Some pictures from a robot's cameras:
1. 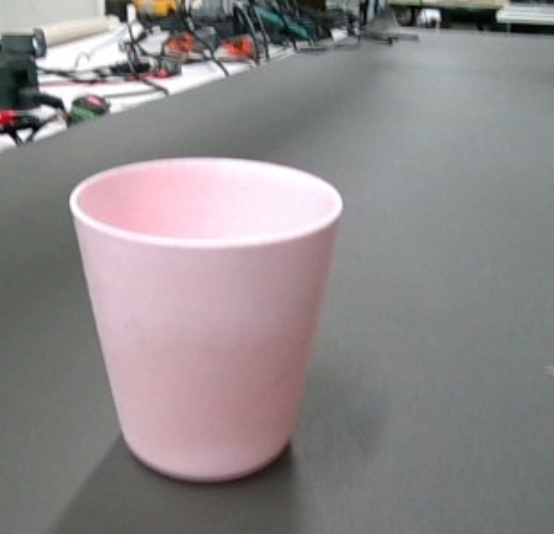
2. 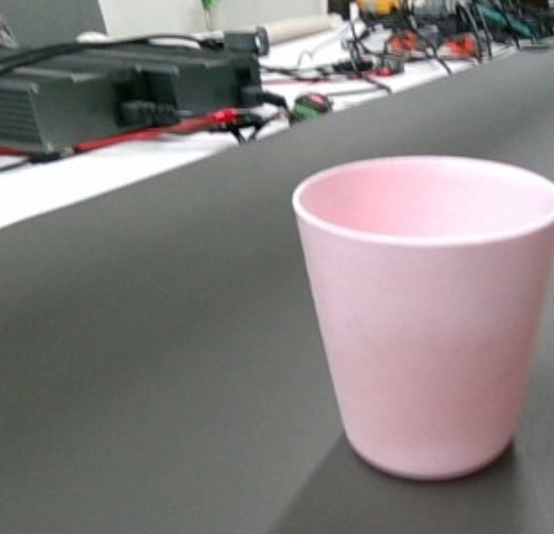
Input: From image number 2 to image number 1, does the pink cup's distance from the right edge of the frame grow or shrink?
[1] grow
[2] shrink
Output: [1]
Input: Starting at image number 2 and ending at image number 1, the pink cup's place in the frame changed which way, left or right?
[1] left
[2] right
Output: [1]
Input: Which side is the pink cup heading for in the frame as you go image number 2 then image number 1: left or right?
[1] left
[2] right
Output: [1]
